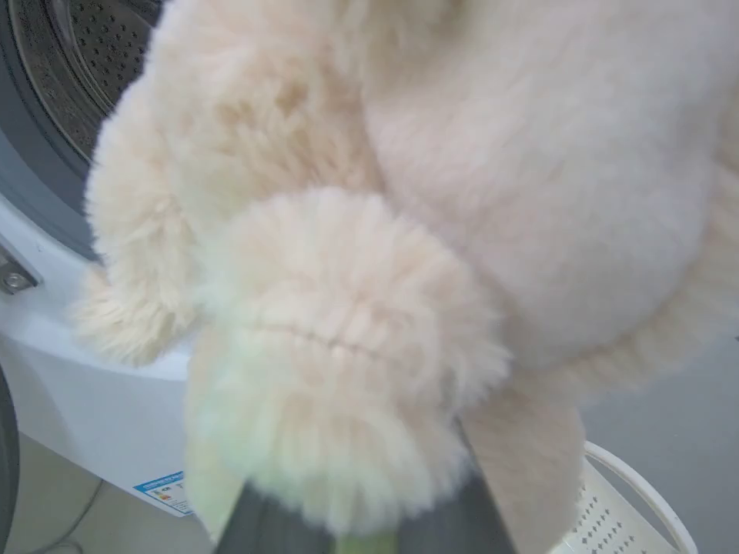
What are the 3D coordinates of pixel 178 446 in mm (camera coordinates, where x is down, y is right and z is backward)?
(185, -209, -409)

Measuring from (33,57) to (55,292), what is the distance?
165 mm

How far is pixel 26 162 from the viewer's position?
219 mm

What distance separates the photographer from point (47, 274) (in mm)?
268

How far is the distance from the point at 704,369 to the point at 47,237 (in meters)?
0.74

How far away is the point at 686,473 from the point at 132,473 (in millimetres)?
639

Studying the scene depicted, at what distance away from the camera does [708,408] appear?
465 millimetres

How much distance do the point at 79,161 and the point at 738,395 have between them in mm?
761

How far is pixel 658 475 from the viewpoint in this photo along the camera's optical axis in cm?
42.9

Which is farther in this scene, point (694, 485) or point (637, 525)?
point (694, 485)

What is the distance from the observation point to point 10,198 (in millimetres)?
228

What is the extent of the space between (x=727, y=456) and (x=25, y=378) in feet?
2.38

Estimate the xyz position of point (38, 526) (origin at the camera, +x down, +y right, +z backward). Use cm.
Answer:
(38.4, -50.7, -55.5)

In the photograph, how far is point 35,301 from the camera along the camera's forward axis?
275mm

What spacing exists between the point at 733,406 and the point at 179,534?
74.8cm

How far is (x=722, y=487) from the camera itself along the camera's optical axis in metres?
0.40

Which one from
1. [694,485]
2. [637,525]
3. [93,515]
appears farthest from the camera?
[93,515]

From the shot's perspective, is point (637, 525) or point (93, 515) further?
point (93, 515)

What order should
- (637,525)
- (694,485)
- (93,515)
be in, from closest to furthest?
(637,525) < (694,485) < (93,515)

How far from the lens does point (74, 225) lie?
0.25 m

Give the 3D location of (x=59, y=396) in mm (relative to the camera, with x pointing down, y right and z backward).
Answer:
(104, -270, -321)

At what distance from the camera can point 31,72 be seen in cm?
23.4
